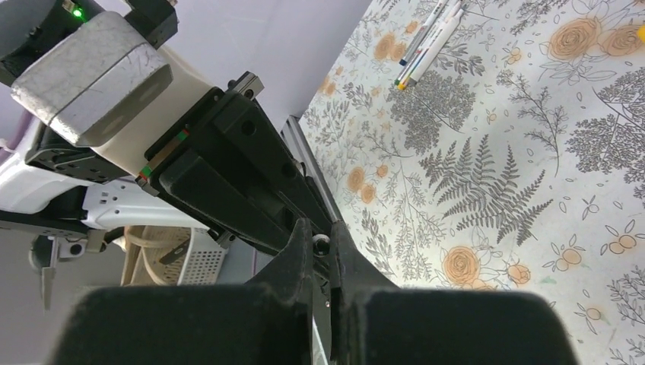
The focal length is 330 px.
Prompt: how far away is the white pen at (451,24) from the camera in this shot
Measure in centimeters. No need to be exact. Number only.
Response: 41

Prompt: Do you need to move left to be aligned with the white pen at (451,24)?
Response: no

